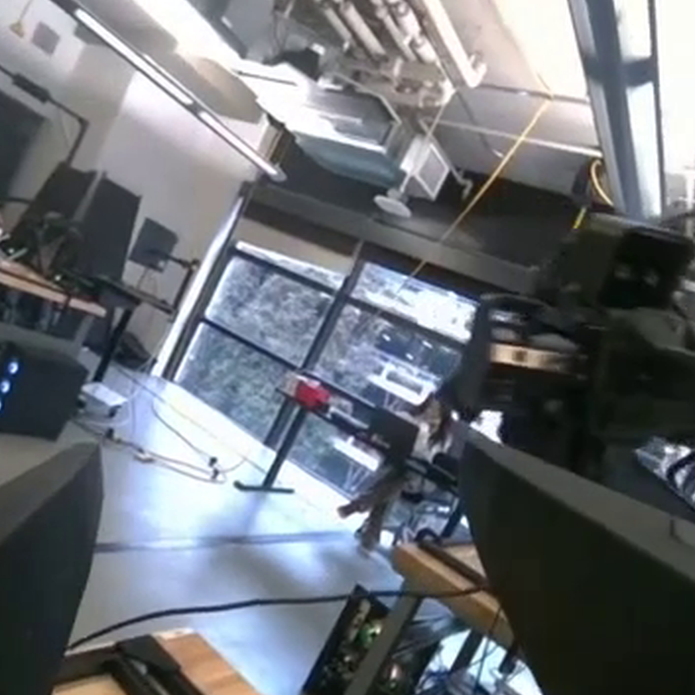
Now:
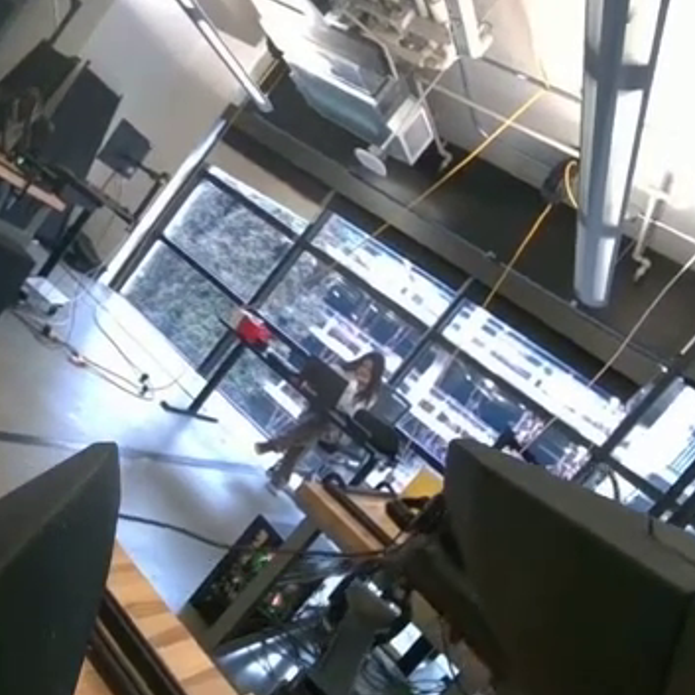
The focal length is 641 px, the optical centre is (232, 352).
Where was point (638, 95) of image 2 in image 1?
[649, 87]
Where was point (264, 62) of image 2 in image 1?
[269, 135]
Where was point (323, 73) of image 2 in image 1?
[328, 134]
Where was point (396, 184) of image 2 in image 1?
[423, 221]
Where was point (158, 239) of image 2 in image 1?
[200, 321]
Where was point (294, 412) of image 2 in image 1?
[370, 465]
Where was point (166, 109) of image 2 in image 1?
[185, 199]
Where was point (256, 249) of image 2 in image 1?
[298, 310]
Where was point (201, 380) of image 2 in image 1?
[270, 453]
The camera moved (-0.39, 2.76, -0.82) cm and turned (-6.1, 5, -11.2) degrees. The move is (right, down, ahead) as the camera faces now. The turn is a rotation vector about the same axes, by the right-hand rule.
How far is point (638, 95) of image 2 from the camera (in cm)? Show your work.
Same point in image 1: (649, 87)
Lens distortion: small
With the camera's turn undone = (649, 87) rotated by (6.1, -5, 11.2) degrees = (638, 103)
Disparity in y = 103 − 95 = 8 px, too small to triangulate
Depth by eye ≈ 207.6 cm
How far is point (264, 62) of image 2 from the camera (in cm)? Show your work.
Same point in image 1: (269, 135)
Lens distortion: small
With the camera's turn undone = (269, 135) rotated by (6.1, -5, 11.2) degrees = (264, 64)
Disparity in y = 64 − 62 = 2 px, too small to triangulate
Depth by eye ≈ 515.1 cm
